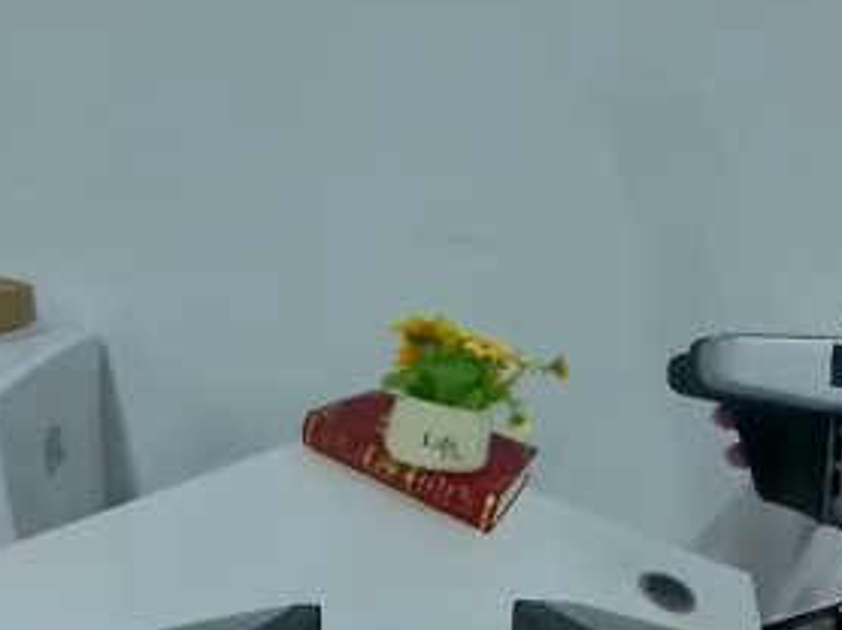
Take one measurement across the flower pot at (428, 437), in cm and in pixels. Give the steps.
Actual size ≈ 11.5 cm
Edges: (389, 427), (487, 445)
Apparent size = √((487 − 389)² + (445 − 427)²) = 100 px
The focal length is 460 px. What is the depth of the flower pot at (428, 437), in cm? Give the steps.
Distance from the camera = focal length × actual size ÷ apparent size = 460 × 11.5 ÷ 100 = 52.9 cm
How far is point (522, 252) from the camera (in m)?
0.747
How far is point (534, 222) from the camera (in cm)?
73.4
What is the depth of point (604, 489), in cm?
94.3
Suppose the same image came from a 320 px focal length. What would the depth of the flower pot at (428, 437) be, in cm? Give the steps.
Distance from the camera = focal length × actual size ÷ apparent size = 320 × 11.5 ÷ 100 = 36.8 cm
